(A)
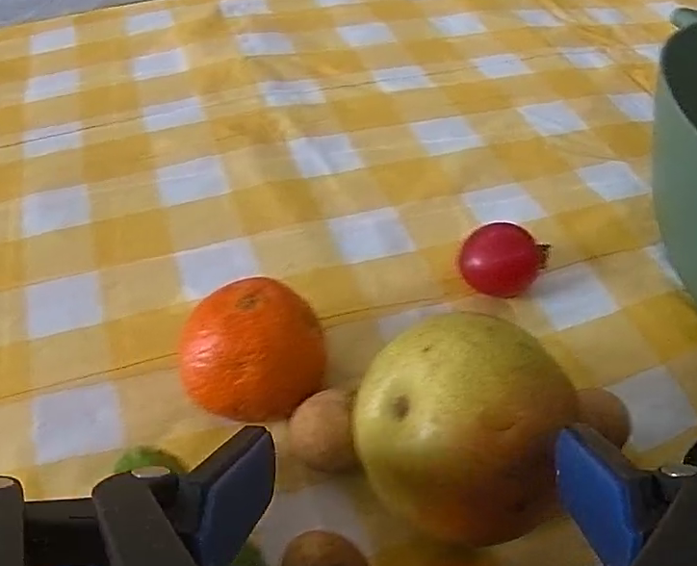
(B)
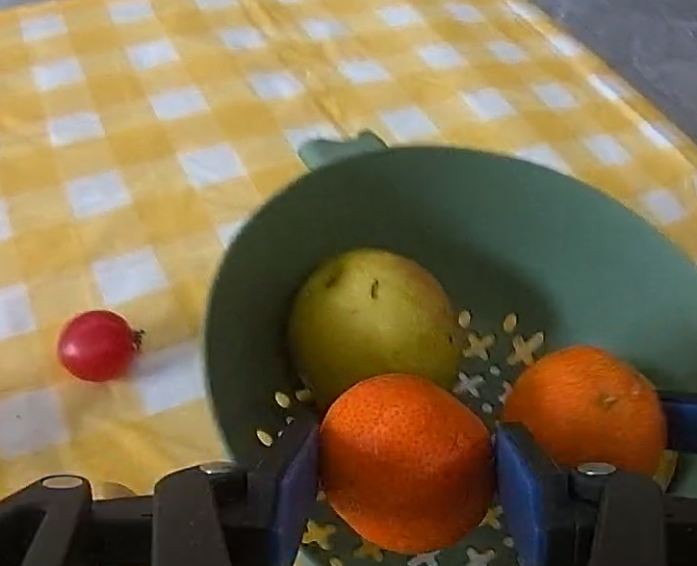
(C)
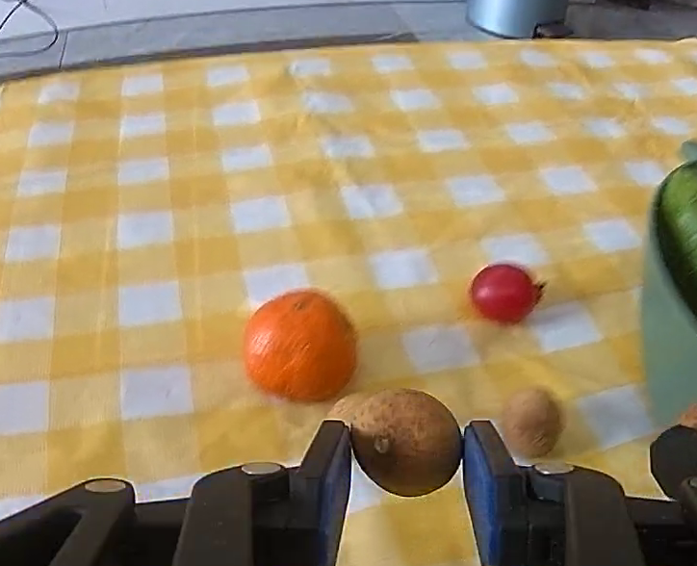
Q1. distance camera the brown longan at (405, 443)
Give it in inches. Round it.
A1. 6

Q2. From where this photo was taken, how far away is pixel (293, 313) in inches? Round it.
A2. 11

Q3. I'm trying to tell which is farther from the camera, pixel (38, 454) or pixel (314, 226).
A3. pixel (314, 226)

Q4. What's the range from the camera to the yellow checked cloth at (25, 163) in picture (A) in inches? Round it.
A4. 12

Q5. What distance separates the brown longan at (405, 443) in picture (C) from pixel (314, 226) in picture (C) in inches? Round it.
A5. 10

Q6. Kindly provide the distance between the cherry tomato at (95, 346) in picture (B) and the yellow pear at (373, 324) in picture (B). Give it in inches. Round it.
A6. 4

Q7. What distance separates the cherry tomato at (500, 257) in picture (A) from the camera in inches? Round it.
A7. 10

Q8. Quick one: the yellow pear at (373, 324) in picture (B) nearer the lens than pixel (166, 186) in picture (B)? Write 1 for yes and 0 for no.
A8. 1

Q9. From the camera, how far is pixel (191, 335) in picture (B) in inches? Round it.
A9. 12

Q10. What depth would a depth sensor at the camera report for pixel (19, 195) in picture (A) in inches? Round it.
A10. 12

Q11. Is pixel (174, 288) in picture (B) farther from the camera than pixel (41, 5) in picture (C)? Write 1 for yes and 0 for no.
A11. 0

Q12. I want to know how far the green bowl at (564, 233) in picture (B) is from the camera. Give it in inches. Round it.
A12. 12

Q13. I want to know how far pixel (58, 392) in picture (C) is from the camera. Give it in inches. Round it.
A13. 11

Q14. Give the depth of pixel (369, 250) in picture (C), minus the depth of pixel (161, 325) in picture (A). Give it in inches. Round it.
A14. 4

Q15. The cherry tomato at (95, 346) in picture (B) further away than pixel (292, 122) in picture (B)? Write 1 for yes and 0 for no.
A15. 0

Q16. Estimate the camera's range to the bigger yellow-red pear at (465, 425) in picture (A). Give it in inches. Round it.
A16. 6

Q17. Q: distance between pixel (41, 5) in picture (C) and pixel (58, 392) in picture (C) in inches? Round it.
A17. 59

